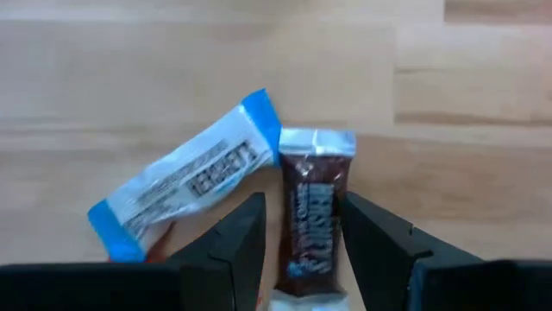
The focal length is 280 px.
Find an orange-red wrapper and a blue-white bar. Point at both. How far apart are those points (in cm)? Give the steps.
Orange-red wrapper: at (159, 247), depth ≈ 12.8 cm
Blue-white bar: at (194, 176), depth ≈ 12.1 cm
Offset across the image ≈ 3.8 cm
Depth offset = 12.8 - 12.1 = 0.7 cm
Distance = √(offset across the image² + depth offset²) = √(3.8² + 0.7²) = 3.9 cm
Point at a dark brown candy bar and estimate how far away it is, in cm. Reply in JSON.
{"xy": [312, 212], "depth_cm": 11.0}
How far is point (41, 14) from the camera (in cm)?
13.7
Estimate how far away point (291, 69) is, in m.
0.134
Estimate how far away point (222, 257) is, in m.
0.060
